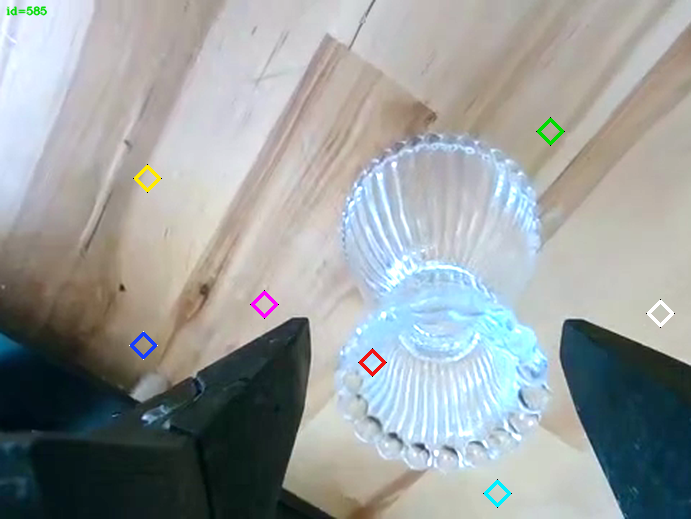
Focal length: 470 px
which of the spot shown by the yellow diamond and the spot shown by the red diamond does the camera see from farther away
The more distant is the spot shown by the yellow diamond.
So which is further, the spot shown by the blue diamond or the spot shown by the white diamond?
The spot shown by the blue diamond, it's more distant.
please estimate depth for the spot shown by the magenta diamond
Its depth is about 19.1 cm.
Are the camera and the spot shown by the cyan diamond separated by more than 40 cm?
No
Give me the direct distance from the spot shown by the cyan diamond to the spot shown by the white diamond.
That's roughly 11.0 cm.
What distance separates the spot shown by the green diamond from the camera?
Its depth is about 14.5 cm.
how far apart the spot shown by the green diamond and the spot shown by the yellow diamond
Close to 14.3 cm.
